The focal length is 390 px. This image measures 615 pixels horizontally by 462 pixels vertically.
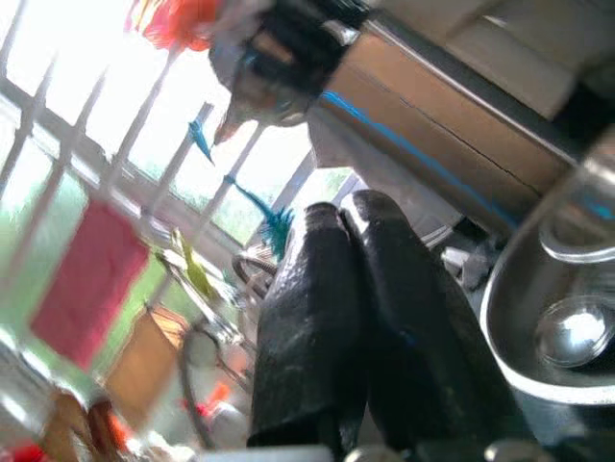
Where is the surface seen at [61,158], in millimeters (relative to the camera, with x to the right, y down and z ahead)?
(-538, -150, 840)

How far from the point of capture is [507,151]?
1.008 feet

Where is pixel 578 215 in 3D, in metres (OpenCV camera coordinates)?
(0.152, -0.006, 0.212)

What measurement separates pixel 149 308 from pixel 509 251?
0.660 metres

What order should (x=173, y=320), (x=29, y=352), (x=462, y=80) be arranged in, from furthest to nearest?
(x=29, y=352) → (x=173, y=320) → (x=462, y=80)

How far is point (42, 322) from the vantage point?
0.840m

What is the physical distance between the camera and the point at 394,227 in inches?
2.87

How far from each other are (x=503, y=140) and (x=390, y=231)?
283 mm

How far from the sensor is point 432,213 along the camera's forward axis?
43.7 cm

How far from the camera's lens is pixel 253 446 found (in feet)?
0.199

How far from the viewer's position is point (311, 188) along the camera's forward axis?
26.61 inches

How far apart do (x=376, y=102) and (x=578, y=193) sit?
17.4 cm

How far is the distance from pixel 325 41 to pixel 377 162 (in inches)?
5.42

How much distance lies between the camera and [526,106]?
31.1 centimetres

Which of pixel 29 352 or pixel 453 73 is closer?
pixel 453 73

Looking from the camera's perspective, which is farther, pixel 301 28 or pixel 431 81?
pixel 301 28

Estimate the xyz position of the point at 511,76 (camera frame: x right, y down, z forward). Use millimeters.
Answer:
(199, -145, 368)

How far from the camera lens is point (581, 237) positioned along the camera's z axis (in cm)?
20.1

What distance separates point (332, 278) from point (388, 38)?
31.2 cm

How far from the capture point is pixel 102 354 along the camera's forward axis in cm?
81.2

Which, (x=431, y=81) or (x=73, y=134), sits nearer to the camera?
(x=431, y=81)

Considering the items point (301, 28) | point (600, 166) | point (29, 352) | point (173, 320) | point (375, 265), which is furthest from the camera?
point (29, 352)

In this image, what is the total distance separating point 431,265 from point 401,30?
0.310 metres
